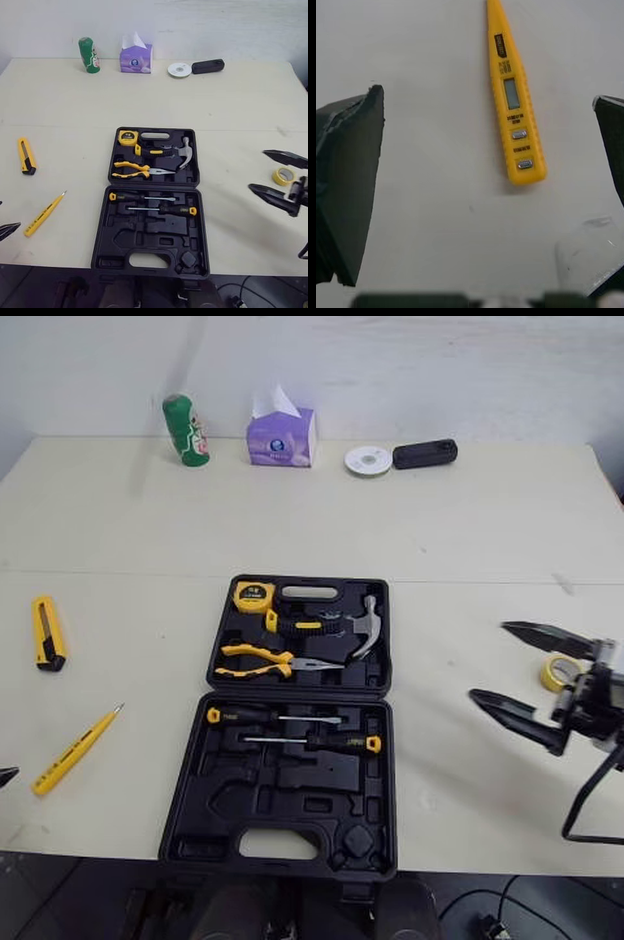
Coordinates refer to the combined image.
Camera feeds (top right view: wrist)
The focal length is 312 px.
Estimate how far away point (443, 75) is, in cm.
17.8
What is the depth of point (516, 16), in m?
0.192
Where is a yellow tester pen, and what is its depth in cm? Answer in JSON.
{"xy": [510, 99], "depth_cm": 16.7}
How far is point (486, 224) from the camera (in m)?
0.148
